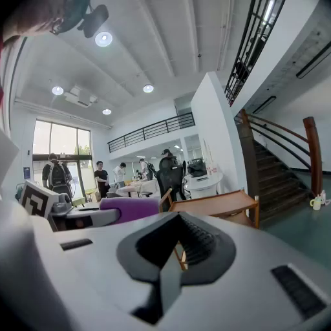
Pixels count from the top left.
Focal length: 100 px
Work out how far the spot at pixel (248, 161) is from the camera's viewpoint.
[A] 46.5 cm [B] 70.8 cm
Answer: [B]
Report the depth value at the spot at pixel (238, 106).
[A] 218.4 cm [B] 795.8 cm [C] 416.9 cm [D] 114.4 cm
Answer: [A]
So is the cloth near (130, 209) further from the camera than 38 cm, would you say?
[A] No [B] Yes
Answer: [A]
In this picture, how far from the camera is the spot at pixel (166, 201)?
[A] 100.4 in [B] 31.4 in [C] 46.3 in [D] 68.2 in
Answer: [C]
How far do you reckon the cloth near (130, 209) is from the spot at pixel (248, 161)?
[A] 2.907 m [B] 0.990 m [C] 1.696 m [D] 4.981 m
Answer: [B]
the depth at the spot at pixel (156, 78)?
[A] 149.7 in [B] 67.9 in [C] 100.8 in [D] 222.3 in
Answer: [A]
